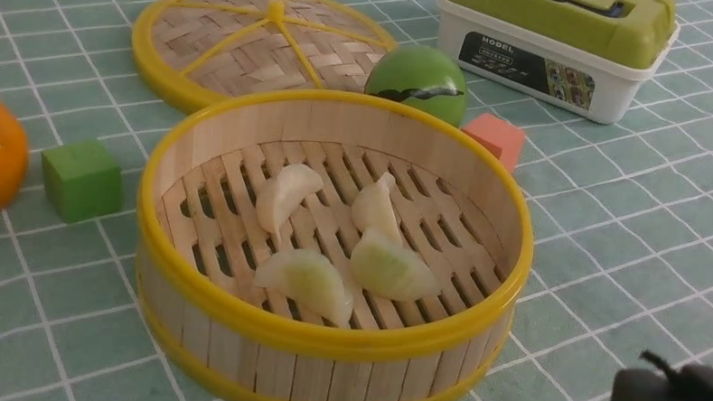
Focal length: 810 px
[request] Is the surface at x=165, y=397 located more distant from the camera compared to the surface at x=305, y=108?
(A) Yes
(B) No
[reply] (B) No
[request] distance camera the surface at x=421, y=295
(A) 0.159 m
(B) 0.462 m
(C) 0.324 m
(D) 0.227 m
[reply] (B) 0.462 m
[request] is the surface at x=126, y=355 behind the surface at x=482, y=74 depth-wise
(A) No
(B) Yes
[reply] (A) No
